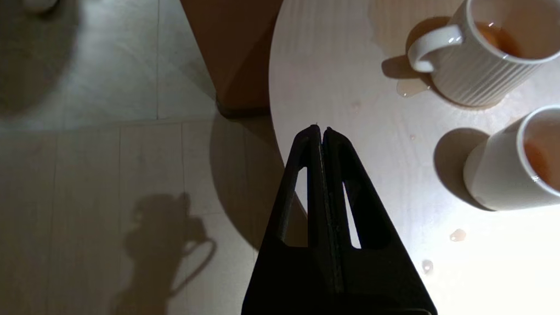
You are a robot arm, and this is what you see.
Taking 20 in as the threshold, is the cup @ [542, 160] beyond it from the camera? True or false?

False.

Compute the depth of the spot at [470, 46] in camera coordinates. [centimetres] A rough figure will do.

31 cm.

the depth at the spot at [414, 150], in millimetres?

380 mm.

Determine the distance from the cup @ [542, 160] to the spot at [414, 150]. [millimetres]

113 mm.

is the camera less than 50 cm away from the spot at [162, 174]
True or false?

False.

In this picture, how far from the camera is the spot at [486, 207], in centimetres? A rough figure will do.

36 cm.

